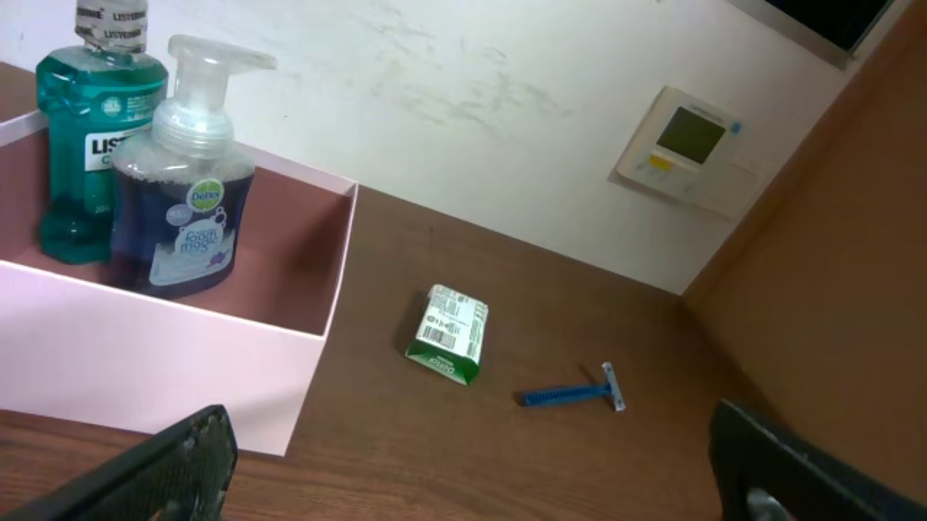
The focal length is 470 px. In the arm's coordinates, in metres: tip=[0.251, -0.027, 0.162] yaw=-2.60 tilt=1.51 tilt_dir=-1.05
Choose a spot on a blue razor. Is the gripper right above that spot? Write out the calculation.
Blue razor: pixel (565, 395)
Spot straight below the gripper: below the image
Error right in the image ≈ 0.167 m
Error up in the image ≈ 0.233 m
Image right, in the arm's axes = (cos(yaw), sin(yaw)) = (cos(-2.60), sin(-2.60)) = (-0.857, -0.516)
Image up, in the arm's axes = (-sin(yaw), cos(yaw)) = (0.516, -0.857)
Move = error right * image right + error up * image up = 0.167 * (-0.857, -0.516) + 0.233 * (0.516, -0.857) = (-0.023, -0.286) m
Goal = tip + move = (0.251, -0.027) + (-0.023, -0.286) = (0.228, -0.313) m
Distance to move = sqrt((-0.023)^2 + (-0.286)^2) = 0.287 m
Lined up (within 0.02 m)? 0.287 >= 0.02, so no
